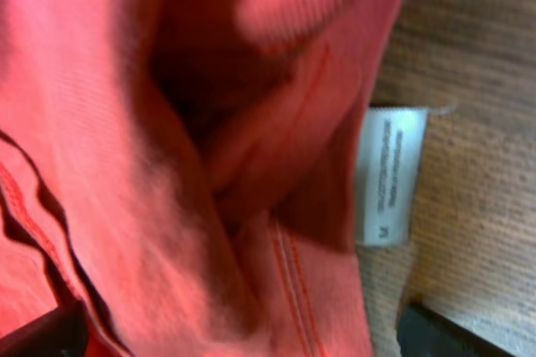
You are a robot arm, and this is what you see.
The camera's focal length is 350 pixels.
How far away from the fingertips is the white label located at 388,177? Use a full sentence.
The white label located at 388,177 lies roughly 2.0 inches from the fingertips.
